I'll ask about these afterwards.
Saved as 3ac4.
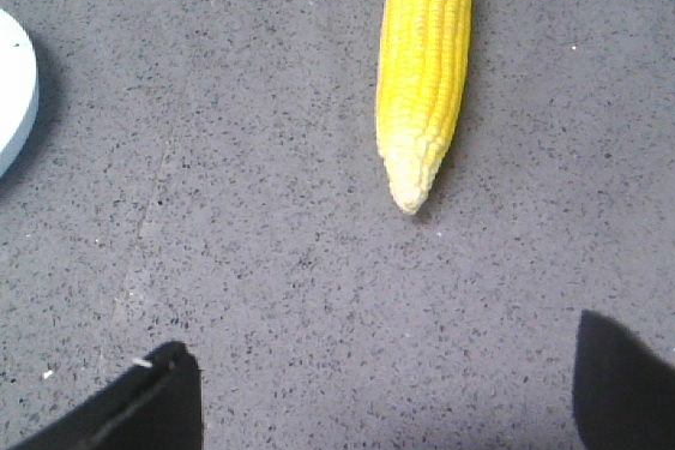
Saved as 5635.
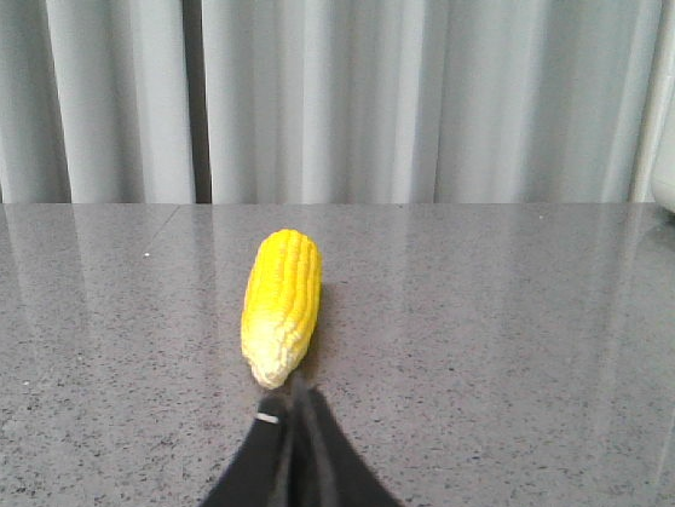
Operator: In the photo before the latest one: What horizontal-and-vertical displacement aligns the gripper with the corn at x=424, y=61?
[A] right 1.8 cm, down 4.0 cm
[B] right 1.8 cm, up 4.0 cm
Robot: [B] right 1.8 cm, up 4.0 cm
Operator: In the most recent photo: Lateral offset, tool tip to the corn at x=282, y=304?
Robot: left 0.6 cm
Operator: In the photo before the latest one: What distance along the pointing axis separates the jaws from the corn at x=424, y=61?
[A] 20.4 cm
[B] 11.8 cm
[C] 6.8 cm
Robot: [A] 20.4 cm
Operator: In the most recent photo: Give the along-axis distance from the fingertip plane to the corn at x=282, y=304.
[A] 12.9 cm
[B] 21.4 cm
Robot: [B] 21.4 cm
